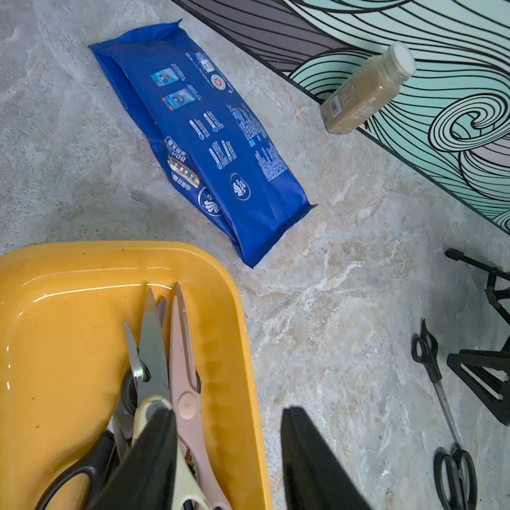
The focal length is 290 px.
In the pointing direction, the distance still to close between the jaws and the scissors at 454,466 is 147 mm.
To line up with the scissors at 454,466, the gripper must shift right.
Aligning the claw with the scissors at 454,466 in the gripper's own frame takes 283 mm to the right and 289 mm down.
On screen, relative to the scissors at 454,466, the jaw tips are higher.
